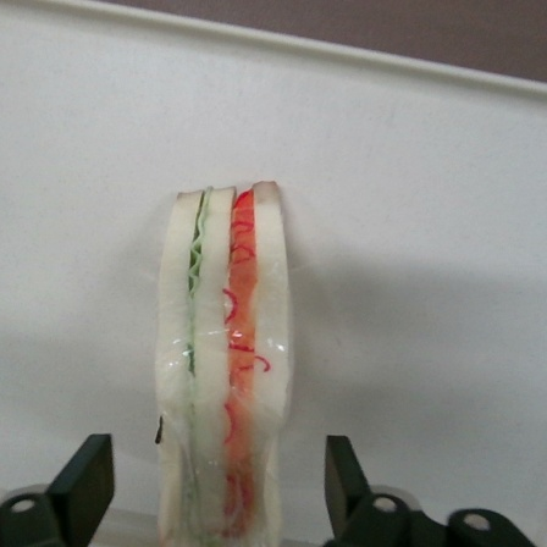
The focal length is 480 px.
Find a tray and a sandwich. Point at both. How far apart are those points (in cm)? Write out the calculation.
Tray: at (451, 246), depth ≈ 21.9 cm
Sandwich: at (224, 366), depth ≈ 16.3 cm
Difference in the image plane ≈ 11.2 cm
Depth difference = 21.9 − 16.3 = 5.6 cm
Straight-line distance = √(difference in the image plane² + depth difference²) = √(11.2² + 5.6²) = 12.5 cm
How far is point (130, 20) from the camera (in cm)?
19.9
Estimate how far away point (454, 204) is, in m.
0.214
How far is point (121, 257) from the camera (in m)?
0.227
